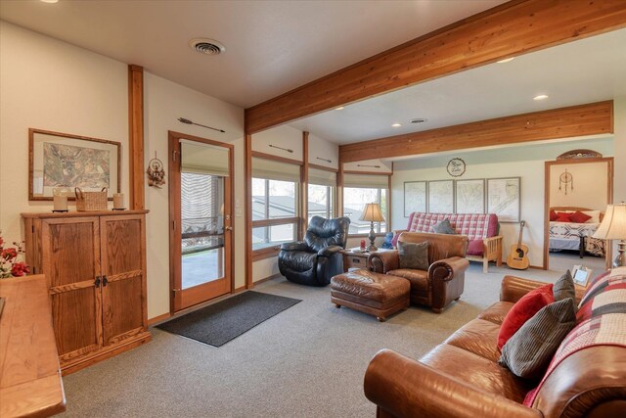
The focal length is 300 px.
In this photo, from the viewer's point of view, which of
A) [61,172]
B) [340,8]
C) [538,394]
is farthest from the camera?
[61,172]

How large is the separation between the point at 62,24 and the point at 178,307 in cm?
287

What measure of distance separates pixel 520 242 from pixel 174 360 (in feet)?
20.5

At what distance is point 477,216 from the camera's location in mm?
6148

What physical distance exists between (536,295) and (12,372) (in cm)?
227

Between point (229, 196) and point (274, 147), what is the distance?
4.59ft

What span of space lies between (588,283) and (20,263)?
168 inches

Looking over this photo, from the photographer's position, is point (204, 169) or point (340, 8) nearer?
point (340, 8)

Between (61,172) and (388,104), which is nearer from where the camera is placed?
(61,172)

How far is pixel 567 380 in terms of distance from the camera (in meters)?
0.86

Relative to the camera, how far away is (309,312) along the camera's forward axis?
349cm

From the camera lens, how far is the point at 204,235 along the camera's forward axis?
12.6 feet

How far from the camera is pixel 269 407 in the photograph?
1898mm

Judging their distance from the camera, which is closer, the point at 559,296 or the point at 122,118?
the point at 559,296

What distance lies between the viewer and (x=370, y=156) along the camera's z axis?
6.55 m

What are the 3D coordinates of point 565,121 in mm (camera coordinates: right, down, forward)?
(3793, -1306, 4445)

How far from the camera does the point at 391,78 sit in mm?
2674

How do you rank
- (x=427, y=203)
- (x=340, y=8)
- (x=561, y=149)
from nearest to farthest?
(x=340, y=8)
(x=561, y=149)
(x=427, y=203)

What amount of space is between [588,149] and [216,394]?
6838mm

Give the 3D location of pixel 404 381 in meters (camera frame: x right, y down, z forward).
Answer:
(0.37, 0.69, 1.19)

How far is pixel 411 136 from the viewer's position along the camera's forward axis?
5949 millimetres

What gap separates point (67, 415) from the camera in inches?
71.9

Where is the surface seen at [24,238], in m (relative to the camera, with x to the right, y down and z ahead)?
(-2.21, 0.22, 2.27)
